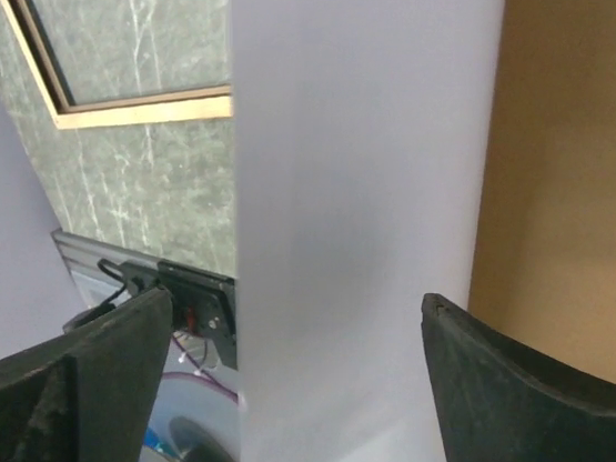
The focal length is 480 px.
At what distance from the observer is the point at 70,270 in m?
0.76

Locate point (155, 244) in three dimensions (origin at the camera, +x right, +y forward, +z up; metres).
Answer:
(-0.175, 0.555, -0.016)

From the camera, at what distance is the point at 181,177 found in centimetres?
46.0

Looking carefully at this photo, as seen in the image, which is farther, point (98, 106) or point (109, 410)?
point (98, 106)

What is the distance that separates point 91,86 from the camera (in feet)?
1.59

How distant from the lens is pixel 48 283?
0.75 meters

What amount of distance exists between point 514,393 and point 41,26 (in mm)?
564

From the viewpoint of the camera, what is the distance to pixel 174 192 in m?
0.48

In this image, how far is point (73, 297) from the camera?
0.78 meters

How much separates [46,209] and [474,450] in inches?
30.30

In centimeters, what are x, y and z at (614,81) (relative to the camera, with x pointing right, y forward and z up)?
(13.5, 21.0, 6.6)

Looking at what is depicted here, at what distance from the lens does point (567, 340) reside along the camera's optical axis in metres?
0.28

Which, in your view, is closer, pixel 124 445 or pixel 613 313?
pixel 124 445

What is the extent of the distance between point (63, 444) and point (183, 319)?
19.72 inches

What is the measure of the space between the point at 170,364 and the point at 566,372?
0.67 metres

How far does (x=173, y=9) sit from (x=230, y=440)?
0.57m

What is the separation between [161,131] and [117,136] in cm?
8.2

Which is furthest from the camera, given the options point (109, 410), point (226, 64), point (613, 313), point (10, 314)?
point (10, 314)

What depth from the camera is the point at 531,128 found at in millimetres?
240

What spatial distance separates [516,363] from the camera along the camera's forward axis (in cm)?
8.6

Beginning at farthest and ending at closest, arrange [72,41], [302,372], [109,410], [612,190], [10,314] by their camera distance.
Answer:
[10,314] > [72,41] > [612,190] > [302,372] > [109,410]

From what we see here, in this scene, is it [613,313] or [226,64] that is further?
[226,64]

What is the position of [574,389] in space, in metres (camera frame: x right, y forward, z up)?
(0.041, 0.073, -0.024)
